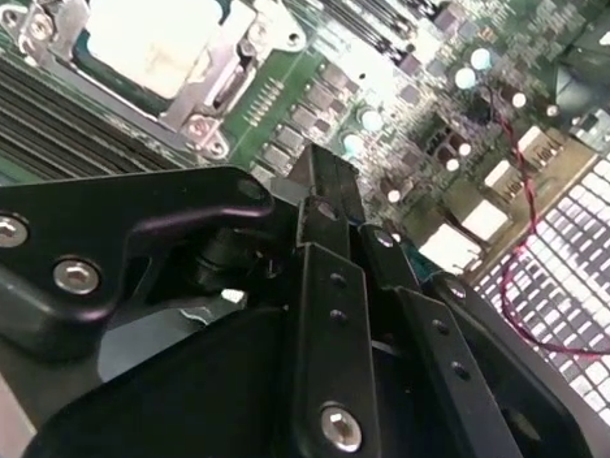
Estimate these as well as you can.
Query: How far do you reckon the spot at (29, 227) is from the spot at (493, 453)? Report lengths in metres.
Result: 0.074
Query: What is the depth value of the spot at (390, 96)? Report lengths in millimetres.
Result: 220
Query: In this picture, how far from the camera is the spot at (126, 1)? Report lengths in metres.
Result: 0.186
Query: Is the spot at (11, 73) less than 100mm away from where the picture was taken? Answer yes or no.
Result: No.
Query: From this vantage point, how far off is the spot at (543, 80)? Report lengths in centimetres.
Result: 22.1
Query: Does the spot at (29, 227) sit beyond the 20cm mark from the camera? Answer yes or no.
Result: No.
